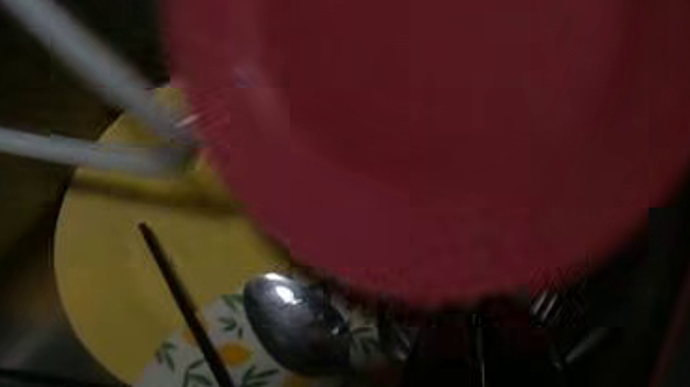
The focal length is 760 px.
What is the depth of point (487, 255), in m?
0.248
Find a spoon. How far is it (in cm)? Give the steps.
Position in the image: (303, 331)
Opposite edges: (258, 277), (337, 372)
Size in the image = sqrt((337 - 258)^2 + (372 - 277)^2) = 124 px
Actual size ≈ 6.5 cm
Distance = focal length * actual size / size in the image = 760 * 6.5 / 124 = 39.8 cm
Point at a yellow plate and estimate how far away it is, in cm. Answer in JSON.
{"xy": [120, 309], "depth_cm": 39.9}
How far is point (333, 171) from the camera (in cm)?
27.5
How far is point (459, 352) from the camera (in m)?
0.086
